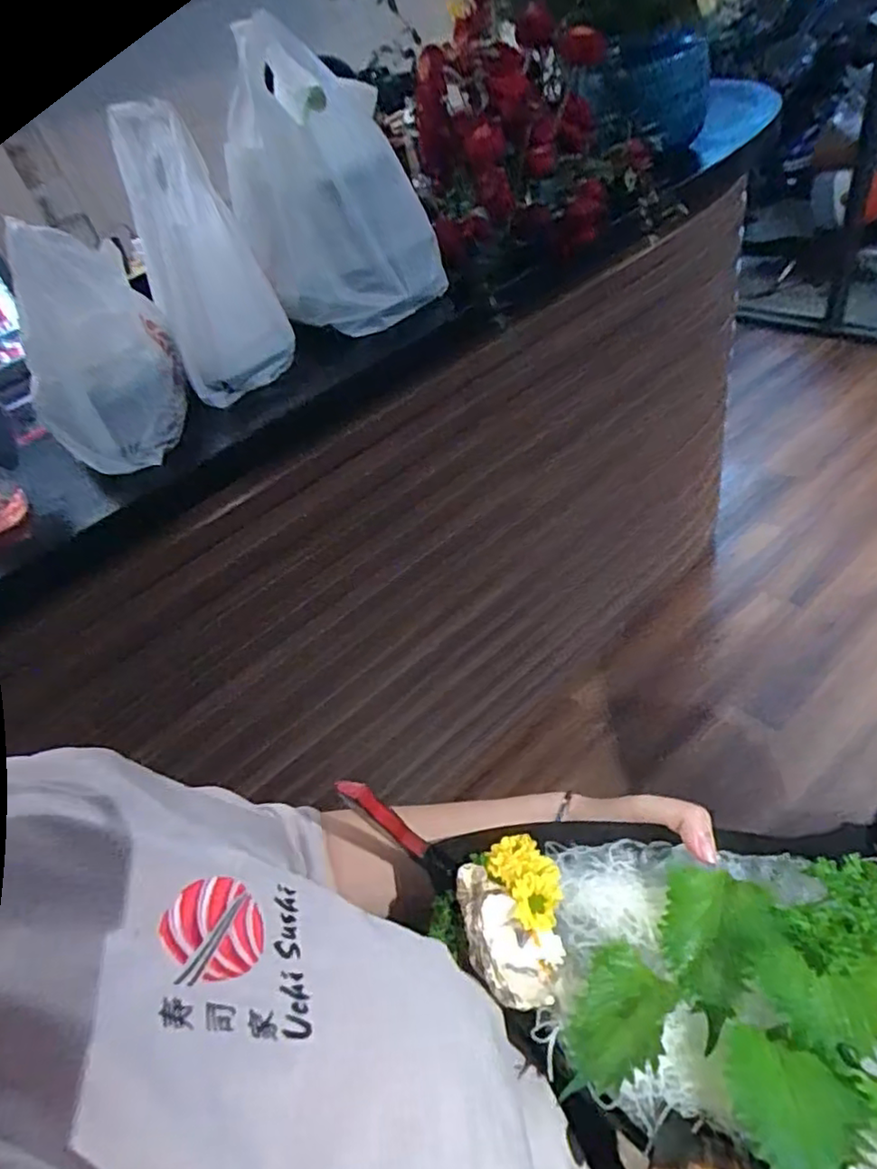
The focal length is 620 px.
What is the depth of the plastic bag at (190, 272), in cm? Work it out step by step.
Endpoints: (116, 105), (259, 389)
Real span ≈ 41.4 cm
Span in pixels = √((259 − 116)² + (389 − 105)²) = 318 px
Distance from the camera = focal length × real span ÷ span in pixels = 620 × 41.4 ÷ 318 = 80.7 cm
